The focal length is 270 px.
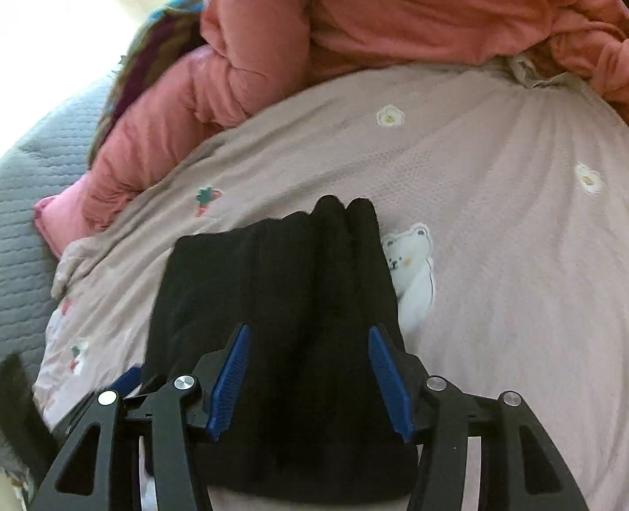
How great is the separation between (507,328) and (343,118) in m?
0.307

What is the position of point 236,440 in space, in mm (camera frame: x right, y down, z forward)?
(-42, 102, 121)

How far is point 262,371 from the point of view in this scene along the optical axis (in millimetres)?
141

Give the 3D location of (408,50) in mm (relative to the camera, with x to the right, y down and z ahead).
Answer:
(133, -290, 288)

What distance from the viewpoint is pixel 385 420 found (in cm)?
12.0

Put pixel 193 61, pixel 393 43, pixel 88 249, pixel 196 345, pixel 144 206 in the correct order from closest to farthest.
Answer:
pixel 196 345 → pixel 393 43 → pixel 193 61 → pixel 144 206 → pixel 88 249

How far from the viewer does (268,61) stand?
310 millimetres

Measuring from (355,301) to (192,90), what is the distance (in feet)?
1.447

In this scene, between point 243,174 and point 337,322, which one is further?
point 243,174

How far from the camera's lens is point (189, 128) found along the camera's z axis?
418 mm

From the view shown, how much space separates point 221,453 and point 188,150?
488mm

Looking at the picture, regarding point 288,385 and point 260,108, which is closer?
point 288,385

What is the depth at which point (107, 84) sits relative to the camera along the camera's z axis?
3.090 feet

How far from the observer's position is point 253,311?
0.541ft

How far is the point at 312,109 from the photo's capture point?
353mm

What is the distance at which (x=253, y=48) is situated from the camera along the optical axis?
29.5cm

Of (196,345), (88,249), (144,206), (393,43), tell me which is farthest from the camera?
(88,249)

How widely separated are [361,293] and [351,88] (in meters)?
0.308

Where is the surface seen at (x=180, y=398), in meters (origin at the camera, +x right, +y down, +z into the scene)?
(-0.039, 0.042, 0.065)

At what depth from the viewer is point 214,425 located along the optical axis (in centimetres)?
6.1

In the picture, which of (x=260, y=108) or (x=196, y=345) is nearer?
(x=196, y=345)

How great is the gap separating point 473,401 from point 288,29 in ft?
1.425

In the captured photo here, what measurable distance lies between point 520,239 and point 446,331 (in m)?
0.087
